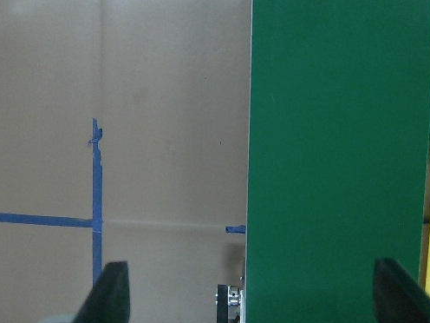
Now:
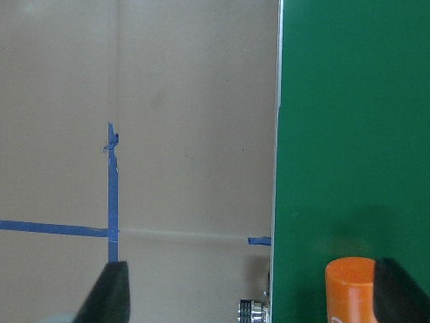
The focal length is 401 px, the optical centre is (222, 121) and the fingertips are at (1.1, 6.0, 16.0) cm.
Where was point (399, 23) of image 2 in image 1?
[357, 28]
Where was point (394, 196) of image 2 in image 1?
[357, 189]
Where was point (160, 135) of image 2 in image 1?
[142, 130]
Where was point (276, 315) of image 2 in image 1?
[250, 306]
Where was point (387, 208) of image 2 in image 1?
[350, 200]
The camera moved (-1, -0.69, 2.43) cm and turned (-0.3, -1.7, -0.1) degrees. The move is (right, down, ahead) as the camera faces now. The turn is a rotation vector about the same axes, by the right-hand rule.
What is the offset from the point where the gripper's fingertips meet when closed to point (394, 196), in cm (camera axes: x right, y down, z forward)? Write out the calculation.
Match in image 1: (357, 189)
Lens distortion: small
Without the rotation = (357, 189) rotated by (0.3, 1.7, 0.1) degrees = (370, 188)
Parallax in x = 370 - 394 = -24 px
Pixels from centre = 370 - 222 = 148 px
Depth = (focal length * move right - pixels from centre * move ahead) / parallax = (401 * (-1) - 148 * 2.43) / (-24) = (-401 - 359.64) / (-24) = -760.64 / (-24) = 31.7 cm
Right of the camera = (x - centre x) * depth / focal length = (394 - 222) * 31.7 / 401 = 13.6 cm
Down from the camera = (y - centre y) * depth / focal length = (196 - 121) * 31.7 / 401 = 5.9 cm
From the fingertips = (right, down, depth) - fingertips = (13.6, 5.9, 31.7) - (1.1, 6.0, 16.0) = (12.5, -0.1, 15.7) cm
Between the fingers? no
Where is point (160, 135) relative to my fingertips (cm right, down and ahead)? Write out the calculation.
Match in image 1: (142, 130)
Lens distortion: small
Without the rotation = (142, 130) rotated by (0.3, 1.7, 0.1) degrees = (154, 128)
Parallax in y = 128 - 135 = -7 px, too small to triangulate
Depth ~ 39.4 cm
Right of the camera = (x - centre x) * depth / focal length = (160 - 222) * 39.4 / 401 = -6.1 cm
Down from the camera = (y - centre y) * depth / focal length = (135 - 121) * 39.4 / 401 = 1.4 cm
From the fingertips = (right, down, depth) - fingertips = (-6.1, 1.4, 39.4) - (1.1, 6.0, 16.0) = (-7.2, -4.6, 23.4) cm
Between the fingers? no
